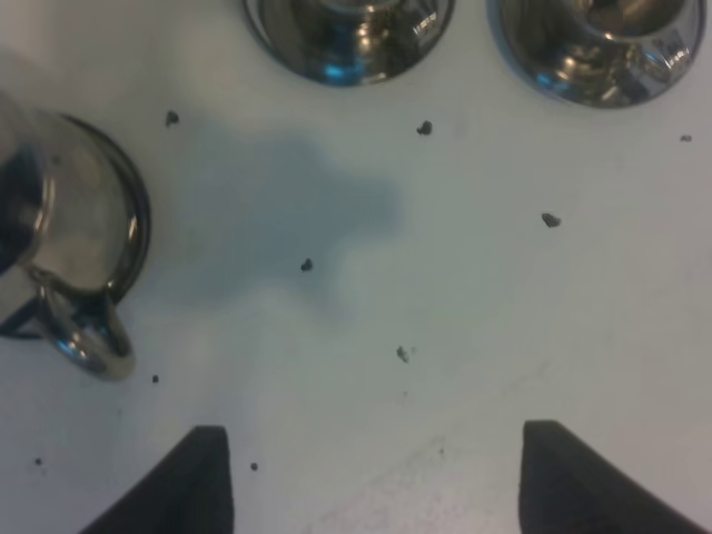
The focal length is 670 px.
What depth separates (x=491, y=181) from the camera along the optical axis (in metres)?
0.316

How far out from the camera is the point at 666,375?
0.316 metres

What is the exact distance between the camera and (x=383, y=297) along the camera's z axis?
31.2 cm

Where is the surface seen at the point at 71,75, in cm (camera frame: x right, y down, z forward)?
(-12.9, -8.6, 31.1)

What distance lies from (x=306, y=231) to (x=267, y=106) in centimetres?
6.1

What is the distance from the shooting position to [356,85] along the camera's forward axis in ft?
1.028

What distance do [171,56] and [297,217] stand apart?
0.093 meters

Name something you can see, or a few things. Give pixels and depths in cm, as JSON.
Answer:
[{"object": "stainless steel teapot", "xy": [68, 227], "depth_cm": 23.9}]

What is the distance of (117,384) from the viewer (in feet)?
1.009

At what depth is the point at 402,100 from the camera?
0.315m

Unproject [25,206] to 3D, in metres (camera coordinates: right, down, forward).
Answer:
(-0.105, -0.018, 0.218)

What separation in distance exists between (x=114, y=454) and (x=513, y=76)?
251 mm

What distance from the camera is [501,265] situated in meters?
0.315

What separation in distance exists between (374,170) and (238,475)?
15.2 cm

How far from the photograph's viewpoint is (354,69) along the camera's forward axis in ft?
1.022
